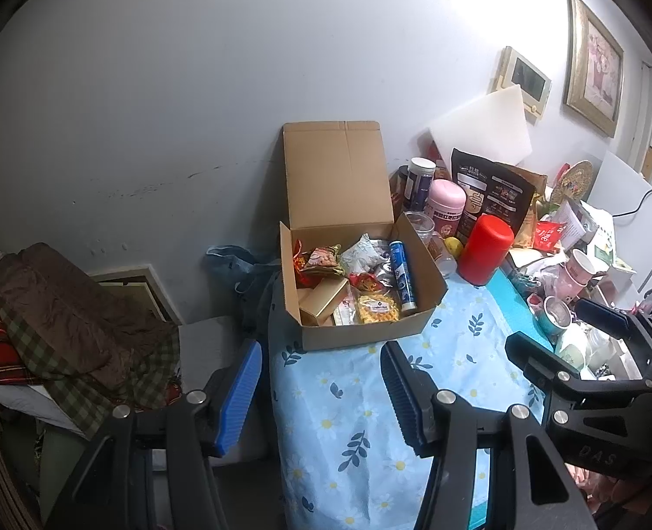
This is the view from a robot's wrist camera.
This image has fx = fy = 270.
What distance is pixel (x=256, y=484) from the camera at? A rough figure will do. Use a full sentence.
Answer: The distance between the lens and pixel (x=256, y=484) is 57 centimetres.
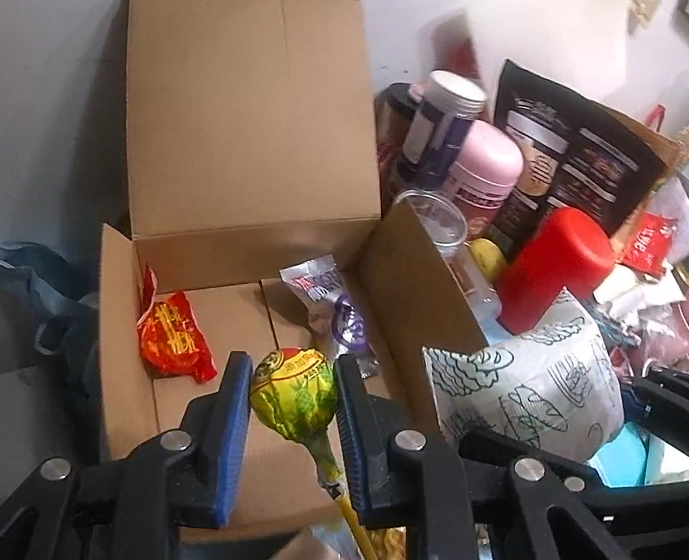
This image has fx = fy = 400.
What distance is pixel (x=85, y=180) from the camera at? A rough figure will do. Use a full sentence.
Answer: The distance between the lens and pixel (x=85, y=180) is 39 centimetres.
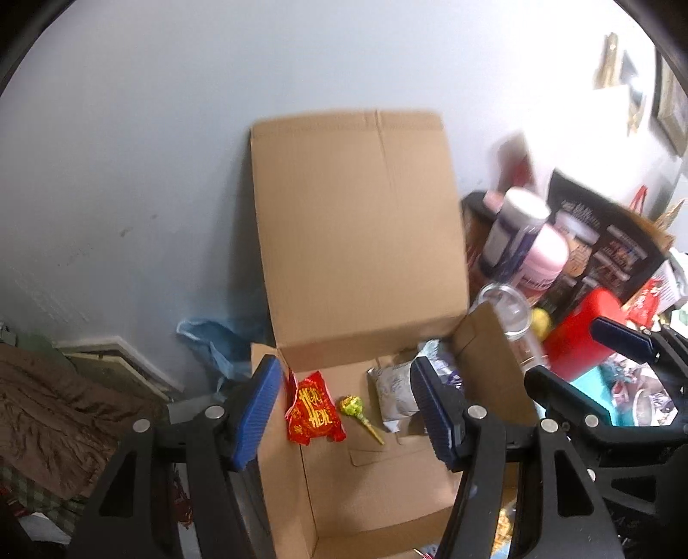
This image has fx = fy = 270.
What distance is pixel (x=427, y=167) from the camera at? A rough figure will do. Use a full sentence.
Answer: The distance between the lens and pixel (x=427, y=167) is 26 centimetres.
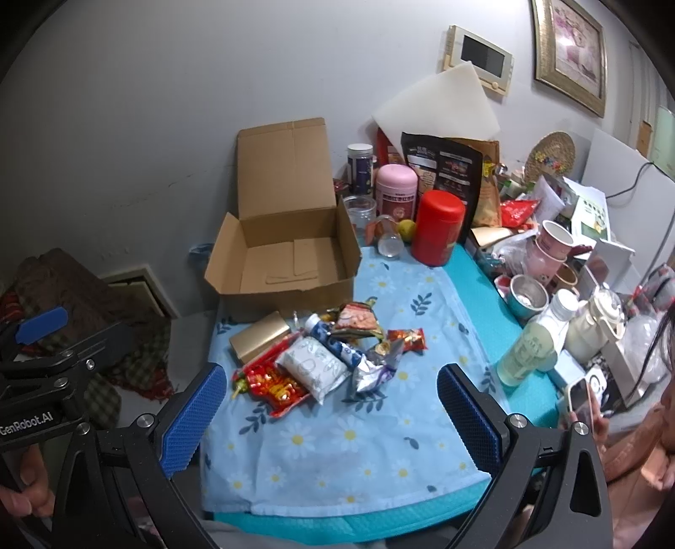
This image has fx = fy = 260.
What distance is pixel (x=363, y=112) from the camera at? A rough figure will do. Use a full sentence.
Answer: The distance between the lens and pixel (x=363, y=112) is 55 centimetres.
